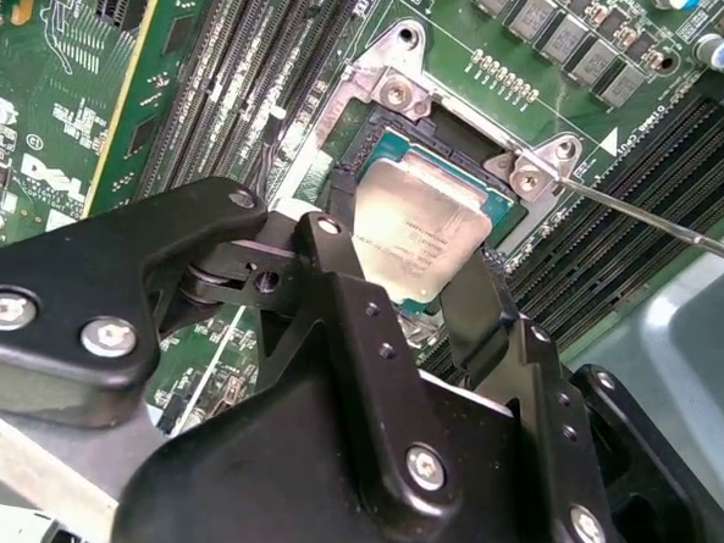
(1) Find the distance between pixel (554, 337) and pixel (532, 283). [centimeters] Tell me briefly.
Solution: The 3D distance between pixel (554, 337) and pixel (532, 283) comes to 2.7 cm.
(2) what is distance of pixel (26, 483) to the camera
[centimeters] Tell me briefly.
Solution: The camera sees pixel (26, 483) at a depth of 6.2 cm.
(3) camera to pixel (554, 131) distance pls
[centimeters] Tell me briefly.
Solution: From where the picture was taken, pixel (554, 131) is about 13.8 cm away.
